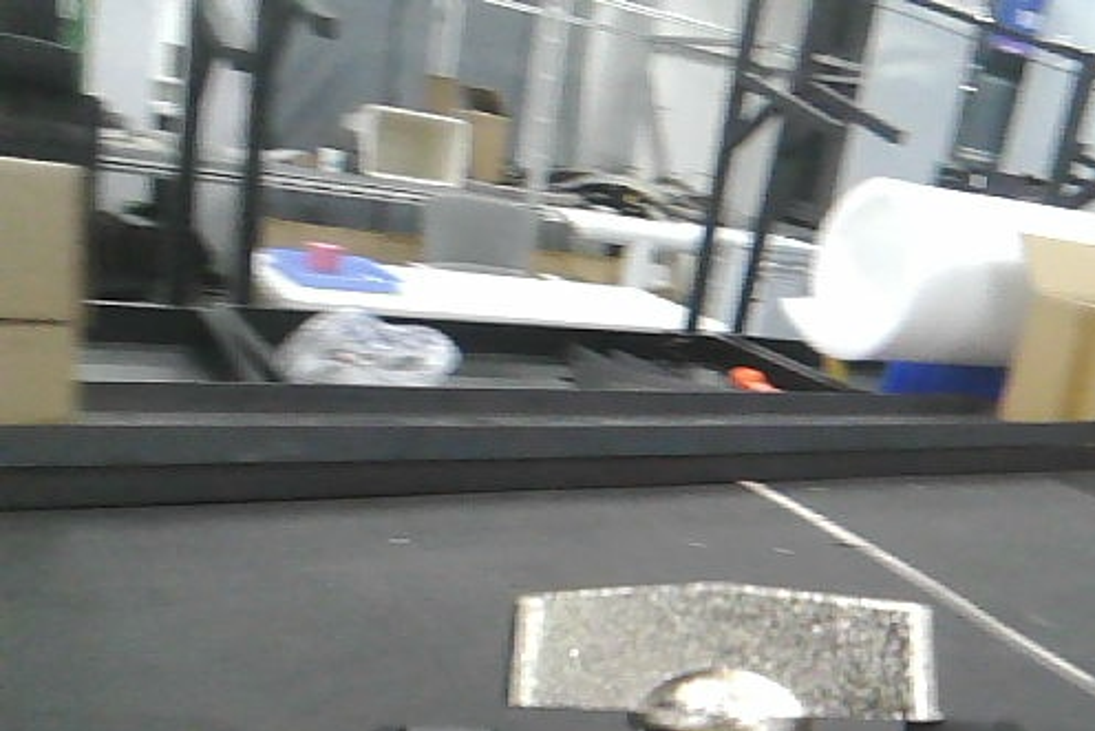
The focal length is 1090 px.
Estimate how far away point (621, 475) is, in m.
1.30
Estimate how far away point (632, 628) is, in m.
0.12
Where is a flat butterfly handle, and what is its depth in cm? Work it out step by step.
Pixel: (725, 652)
Edges: (514, 642), (933, 655)
Size in the image = √((933 - 514)² + (655 - 642)²) = 419 px
Real size ≈ 4.8 cm
Distance from the camera = focal length · real size / size in the image = 1090 · 4.8 / 419 = 12.5 cm
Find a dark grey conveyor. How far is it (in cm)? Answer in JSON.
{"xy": [332, 619], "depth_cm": 87.2}
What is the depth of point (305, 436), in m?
1.10
